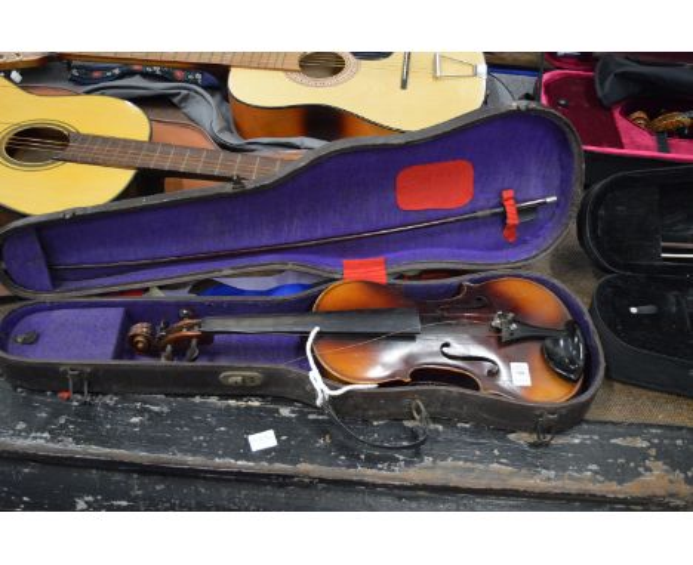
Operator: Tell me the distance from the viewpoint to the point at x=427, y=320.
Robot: 1.27m
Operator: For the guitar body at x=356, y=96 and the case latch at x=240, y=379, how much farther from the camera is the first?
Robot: 0.34m
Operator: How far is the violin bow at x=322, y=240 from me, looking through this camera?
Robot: 1.33m
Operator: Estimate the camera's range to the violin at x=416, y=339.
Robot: 1.26m
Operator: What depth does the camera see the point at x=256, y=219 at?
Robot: 1.30m
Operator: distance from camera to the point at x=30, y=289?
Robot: 1.32m
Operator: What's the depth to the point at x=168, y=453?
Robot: 1.22m
